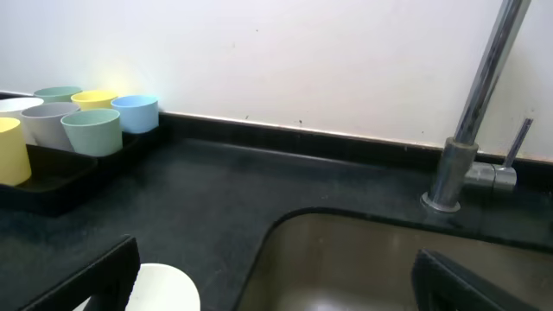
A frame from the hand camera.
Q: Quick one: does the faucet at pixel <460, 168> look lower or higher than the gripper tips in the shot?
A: higher
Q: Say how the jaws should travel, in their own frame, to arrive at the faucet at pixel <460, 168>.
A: right 22.6 centimeters, then down 10.4 centimeters, then forward 23.4 centimeters
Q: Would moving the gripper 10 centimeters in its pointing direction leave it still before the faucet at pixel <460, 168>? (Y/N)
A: Y
